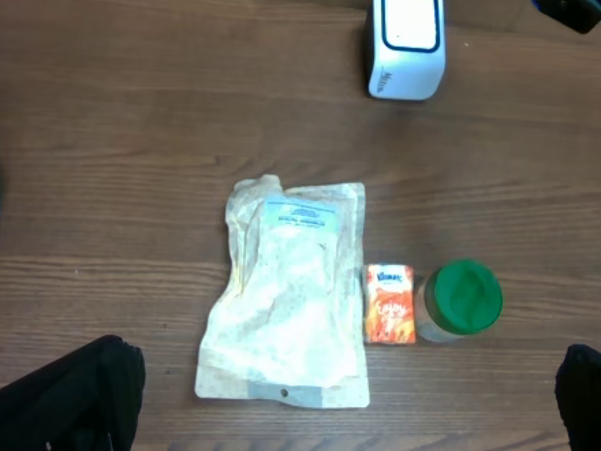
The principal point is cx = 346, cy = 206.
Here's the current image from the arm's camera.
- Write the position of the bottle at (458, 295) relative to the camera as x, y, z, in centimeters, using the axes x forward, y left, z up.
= (39.3, -9.9, -7.9)
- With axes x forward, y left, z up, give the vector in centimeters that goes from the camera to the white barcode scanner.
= (52.7, -7.2, 23.1)
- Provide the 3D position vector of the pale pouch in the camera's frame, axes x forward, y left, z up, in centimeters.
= (40.3, 5.8, -13.3)
